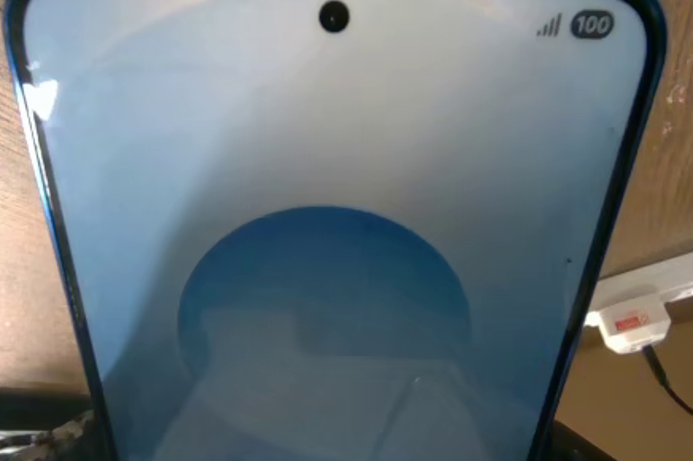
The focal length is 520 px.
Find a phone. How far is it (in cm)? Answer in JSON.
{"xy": [334, 147], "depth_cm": 6.6}
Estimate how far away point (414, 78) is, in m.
0.062
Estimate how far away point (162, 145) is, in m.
0.066
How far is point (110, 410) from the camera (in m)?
0.085
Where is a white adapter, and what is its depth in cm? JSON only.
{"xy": [627, 313], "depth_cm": 41.6}
